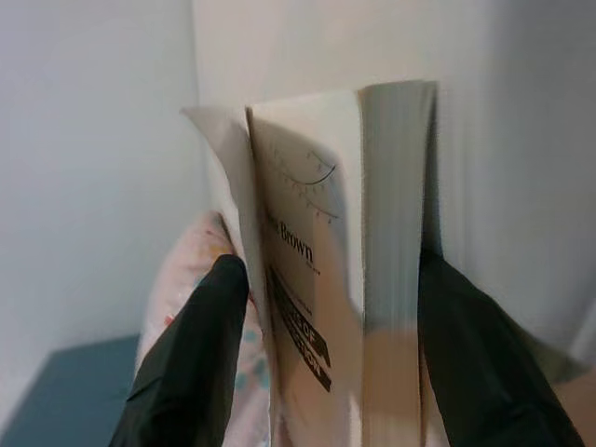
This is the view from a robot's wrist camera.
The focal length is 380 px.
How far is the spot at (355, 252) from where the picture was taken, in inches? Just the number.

3.5

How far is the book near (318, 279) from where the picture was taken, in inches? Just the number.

4.3

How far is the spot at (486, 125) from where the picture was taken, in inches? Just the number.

3.1

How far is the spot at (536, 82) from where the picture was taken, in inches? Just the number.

2.9

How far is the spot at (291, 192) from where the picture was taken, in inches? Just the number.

4.6

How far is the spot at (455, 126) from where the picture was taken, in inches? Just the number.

3.3

